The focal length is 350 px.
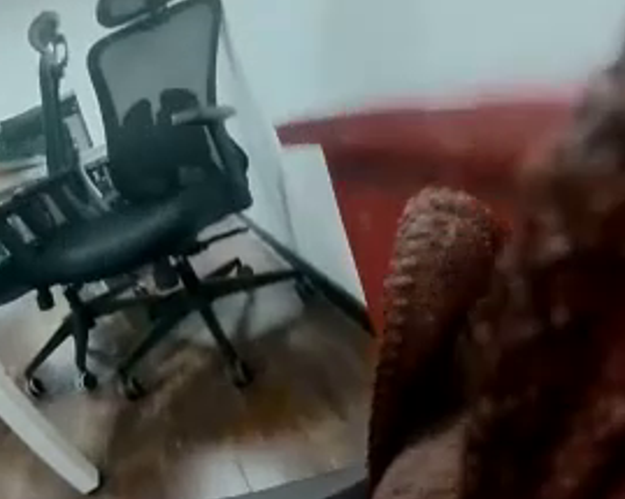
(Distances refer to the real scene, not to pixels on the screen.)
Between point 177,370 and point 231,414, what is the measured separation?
0.299 metres

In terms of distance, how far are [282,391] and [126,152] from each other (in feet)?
2.789

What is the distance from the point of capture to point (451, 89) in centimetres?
32.7

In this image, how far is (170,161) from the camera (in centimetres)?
109.1

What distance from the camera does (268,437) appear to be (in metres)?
0.699

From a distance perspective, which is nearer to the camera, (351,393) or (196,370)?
(351,393)

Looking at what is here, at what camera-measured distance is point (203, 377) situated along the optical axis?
3.130ft

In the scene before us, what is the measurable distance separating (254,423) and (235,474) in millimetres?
125

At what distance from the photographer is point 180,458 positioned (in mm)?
729

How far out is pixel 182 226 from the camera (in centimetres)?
76.2

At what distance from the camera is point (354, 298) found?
0.898 metres

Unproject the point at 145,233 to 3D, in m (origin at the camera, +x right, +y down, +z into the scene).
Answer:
(-0.346, -0.039, 0.756)

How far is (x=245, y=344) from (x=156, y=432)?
0.332 meters

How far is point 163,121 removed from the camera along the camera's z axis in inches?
41.95

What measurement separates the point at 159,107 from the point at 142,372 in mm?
768

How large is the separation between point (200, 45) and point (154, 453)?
1.049 meters

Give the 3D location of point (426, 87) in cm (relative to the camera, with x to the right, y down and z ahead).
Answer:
(11.3, -18.1, 36.1)

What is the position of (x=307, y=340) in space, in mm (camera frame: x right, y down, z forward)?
(-19, 241, 948)

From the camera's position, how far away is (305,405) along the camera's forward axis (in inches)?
29.34
